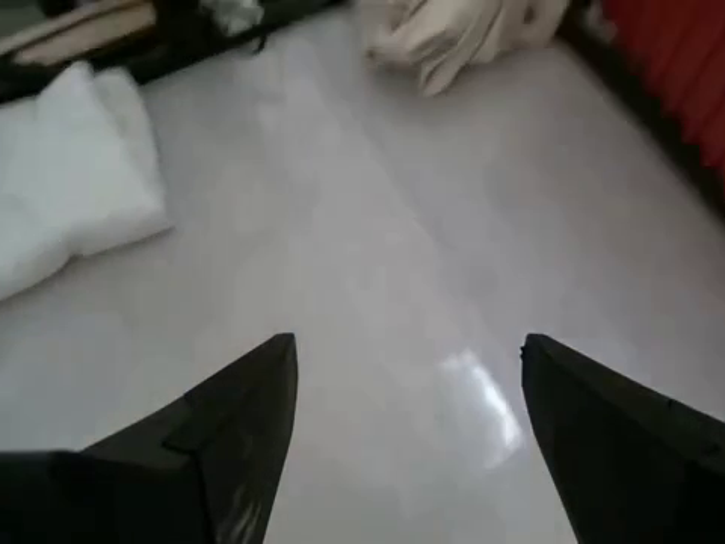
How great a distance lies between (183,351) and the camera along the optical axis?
1.383 ft

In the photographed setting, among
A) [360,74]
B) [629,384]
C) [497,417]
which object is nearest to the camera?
[629,384]

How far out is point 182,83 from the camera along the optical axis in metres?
0.57

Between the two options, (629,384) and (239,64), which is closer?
(629,384)

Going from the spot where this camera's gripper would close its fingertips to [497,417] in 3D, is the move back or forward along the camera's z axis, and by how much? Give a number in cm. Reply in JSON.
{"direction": "forward", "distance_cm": 26.6}

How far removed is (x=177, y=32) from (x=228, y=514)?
1.911 feet

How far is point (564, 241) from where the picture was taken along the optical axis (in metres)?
0.43

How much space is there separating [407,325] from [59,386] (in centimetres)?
30.7

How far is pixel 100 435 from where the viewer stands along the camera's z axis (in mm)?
399

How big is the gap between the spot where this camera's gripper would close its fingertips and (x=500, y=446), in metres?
0.29

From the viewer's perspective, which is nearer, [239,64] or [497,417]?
[497,417]

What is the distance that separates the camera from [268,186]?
0.49m

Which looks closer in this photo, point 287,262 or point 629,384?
point 629,384

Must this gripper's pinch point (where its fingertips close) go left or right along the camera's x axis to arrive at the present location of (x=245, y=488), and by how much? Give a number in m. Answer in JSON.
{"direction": "left", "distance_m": 0.028}

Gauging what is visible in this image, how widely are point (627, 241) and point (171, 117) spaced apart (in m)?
0.48

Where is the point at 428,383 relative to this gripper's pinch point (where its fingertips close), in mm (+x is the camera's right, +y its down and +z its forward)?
(42, 70, 282)

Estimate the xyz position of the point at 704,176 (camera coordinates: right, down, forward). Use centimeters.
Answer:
(30.1, -8.5, 42.6)

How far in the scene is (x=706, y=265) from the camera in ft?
1.34

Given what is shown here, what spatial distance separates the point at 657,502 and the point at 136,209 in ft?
1.57

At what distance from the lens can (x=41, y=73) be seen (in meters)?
0.52

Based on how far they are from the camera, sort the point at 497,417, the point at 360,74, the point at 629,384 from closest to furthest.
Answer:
the point at 629,384, the point at 497,417, the point at 360,74

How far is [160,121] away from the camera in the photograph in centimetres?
54.4

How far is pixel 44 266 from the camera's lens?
449mm

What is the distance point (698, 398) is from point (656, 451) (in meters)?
0.38

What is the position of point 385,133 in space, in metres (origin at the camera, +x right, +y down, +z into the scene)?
(0.024, -0.142, 0.503)

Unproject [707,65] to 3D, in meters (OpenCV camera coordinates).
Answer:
(0.276, -0.165, 0.387)

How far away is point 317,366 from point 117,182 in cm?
26.2
